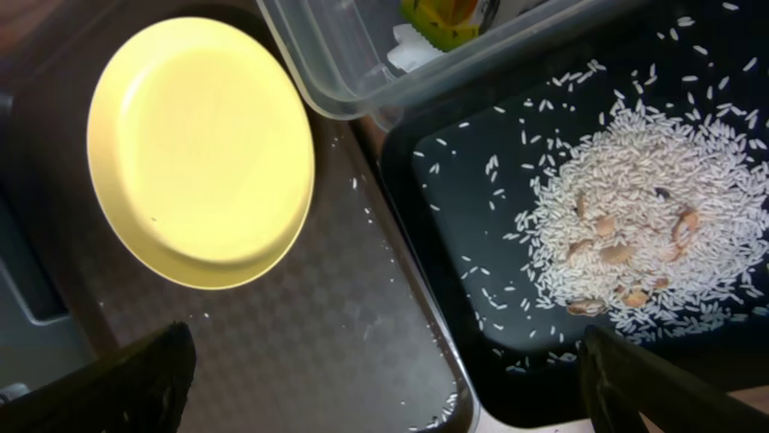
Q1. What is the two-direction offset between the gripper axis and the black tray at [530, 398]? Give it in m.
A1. Right: 0.095 m; down: 0.139 m

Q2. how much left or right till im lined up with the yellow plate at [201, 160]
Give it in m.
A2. Left: 0.134 m

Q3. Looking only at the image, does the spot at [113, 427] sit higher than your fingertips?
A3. No

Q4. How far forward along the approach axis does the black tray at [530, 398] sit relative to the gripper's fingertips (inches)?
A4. 4.2 in

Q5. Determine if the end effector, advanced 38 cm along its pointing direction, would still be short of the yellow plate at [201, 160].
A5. No

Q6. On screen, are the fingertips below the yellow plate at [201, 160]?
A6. Yes

